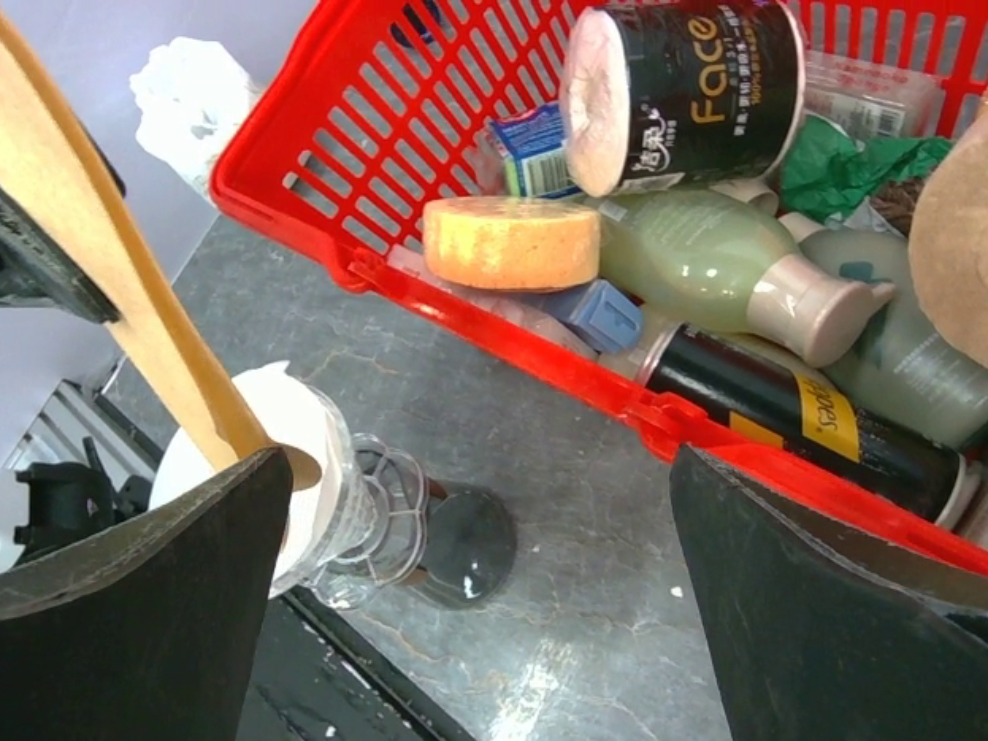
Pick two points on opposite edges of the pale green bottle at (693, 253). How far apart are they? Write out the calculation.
Actual span ≈ 16.8 cm
Edge pixels: (599, 209), (860, 331)
Apparent span = sqrt((860 - 599)^2 + (331 - 209)^2) = 288 px
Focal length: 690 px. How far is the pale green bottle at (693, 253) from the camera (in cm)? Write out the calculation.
Depth = focal length * actual span / apparent span = 690 * 16.8 / 288 = 40.2 cm
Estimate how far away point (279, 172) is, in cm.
39.4
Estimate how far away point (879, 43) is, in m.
0.398
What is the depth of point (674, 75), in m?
0.346
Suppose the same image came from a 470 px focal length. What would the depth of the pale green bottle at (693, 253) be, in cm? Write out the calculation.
Depth = focal length * actual span / apparent span = 470 * 16.8 / 288 = 27.4 cm
